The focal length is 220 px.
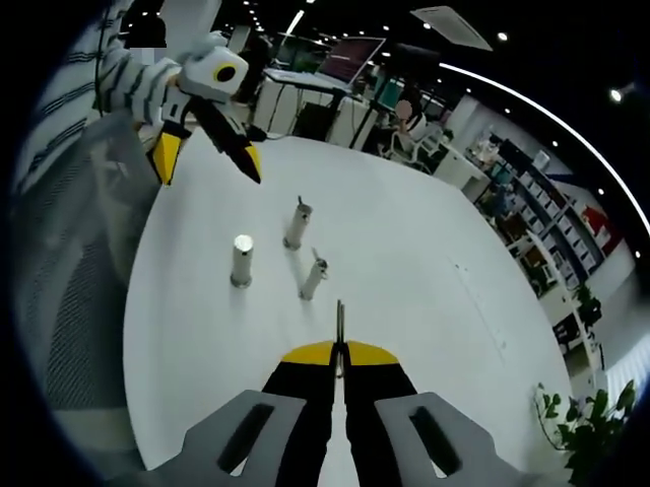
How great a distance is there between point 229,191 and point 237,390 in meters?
0.292

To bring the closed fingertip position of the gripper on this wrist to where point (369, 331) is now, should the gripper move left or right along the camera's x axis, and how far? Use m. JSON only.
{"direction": "right", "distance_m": 0.038}

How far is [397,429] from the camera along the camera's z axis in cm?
4.3

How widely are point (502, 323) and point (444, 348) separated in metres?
0.250

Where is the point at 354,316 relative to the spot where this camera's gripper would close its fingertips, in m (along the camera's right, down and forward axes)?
(0.021, 0.022, 0.134)

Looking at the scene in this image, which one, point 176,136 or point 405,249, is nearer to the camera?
point 176,136

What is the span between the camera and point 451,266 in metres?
0.428

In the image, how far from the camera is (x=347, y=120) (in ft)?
5.893

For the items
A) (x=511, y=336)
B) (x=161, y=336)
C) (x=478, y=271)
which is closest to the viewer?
(x=161, y=336)

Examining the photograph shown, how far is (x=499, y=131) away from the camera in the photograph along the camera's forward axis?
3432mm

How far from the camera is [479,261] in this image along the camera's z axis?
518 millimetres

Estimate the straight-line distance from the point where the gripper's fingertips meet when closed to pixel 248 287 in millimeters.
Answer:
147

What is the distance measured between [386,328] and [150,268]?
0.303 metres

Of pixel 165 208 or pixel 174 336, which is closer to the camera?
pixel 174 336

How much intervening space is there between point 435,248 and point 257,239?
1.212ft

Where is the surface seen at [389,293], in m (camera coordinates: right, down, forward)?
(0.080, 0.066, 0.306)

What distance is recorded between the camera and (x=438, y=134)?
275.3 cm

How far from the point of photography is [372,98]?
1538 millimetres

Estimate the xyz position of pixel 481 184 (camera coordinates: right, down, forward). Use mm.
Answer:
(2476, -1094, 2932)

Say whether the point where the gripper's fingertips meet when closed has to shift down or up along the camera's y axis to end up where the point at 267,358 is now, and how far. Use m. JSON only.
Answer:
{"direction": "down", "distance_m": 0.046}

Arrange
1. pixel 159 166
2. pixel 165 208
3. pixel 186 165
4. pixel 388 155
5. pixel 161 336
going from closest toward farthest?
1. pixel 159 166
2. pixel 161 336
3. pixel 165 208
4. pixel 186 165
5. pixel 388 155

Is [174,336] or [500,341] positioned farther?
[500,341]

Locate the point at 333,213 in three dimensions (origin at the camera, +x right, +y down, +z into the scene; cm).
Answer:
(-0.2, -6.3, 38.2)

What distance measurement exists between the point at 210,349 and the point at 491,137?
18.186ft

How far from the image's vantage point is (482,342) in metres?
0.311

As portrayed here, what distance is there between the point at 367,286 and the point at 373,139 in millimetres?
2289

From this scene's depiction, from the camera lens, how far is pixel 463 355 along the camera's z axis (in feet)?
0.904
